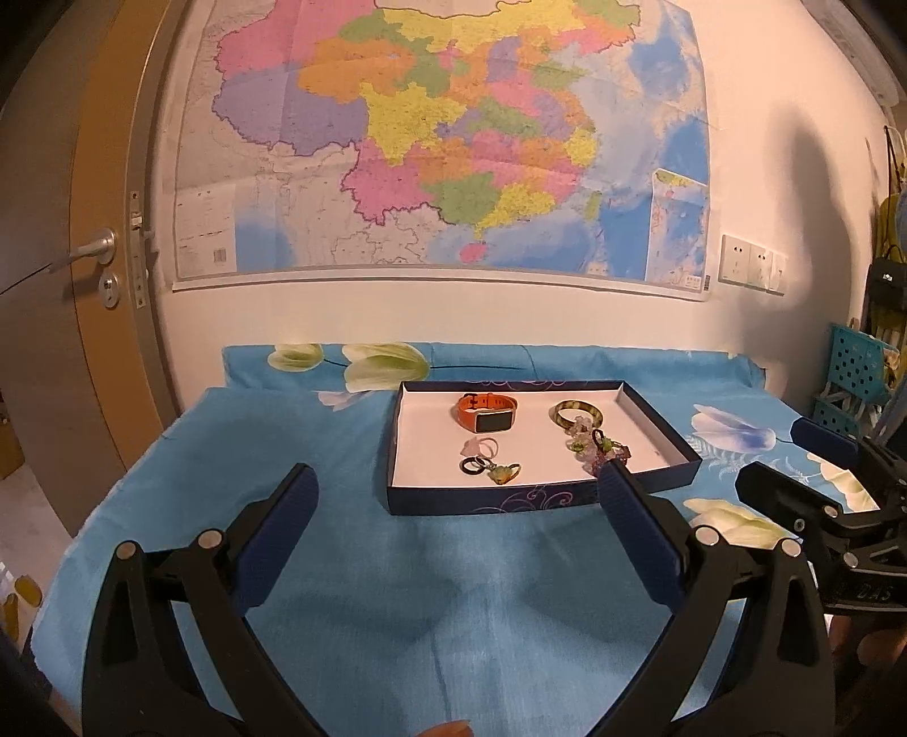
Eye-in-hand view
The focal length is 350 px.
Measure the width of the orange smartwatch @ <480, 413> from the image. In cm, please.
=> About 6 centimetres.
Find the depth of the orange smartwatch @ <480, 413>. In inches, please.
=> 14 inches, roughly.
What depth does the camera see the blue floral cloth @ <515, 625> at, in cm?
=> Roughly 17 centimetres.
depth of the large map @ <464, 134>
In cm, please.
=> 39 centimetres.
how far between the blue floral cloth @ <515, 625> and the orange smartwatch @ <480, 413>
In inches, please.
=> About 9 inches, straight-line.
